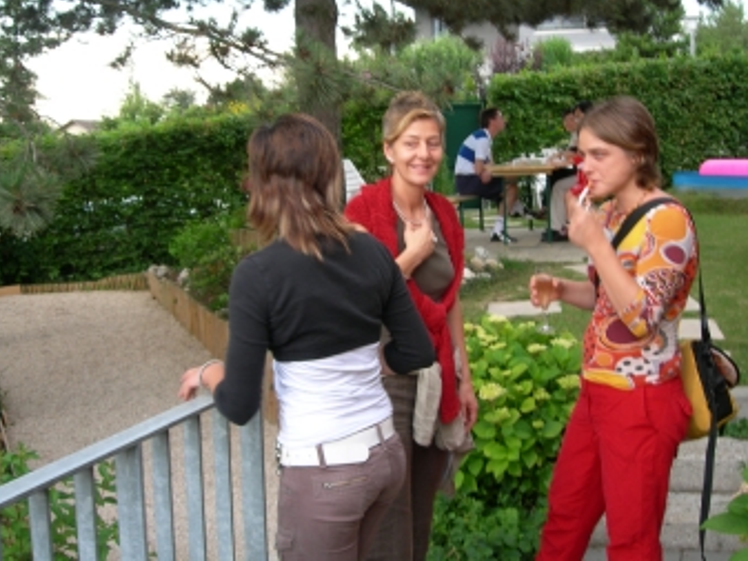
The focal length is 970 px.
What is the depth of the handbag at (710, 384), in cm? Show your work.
Endpoints: (706, 329), (714, 435)
True size ≈ 25.2 cm
Size in the image = √((714 - 706)² + (435 - 329)²) = 106 px
Depth = focal length · true size / size in the image = 970 · 25.2 / 106 = 230.6 cm
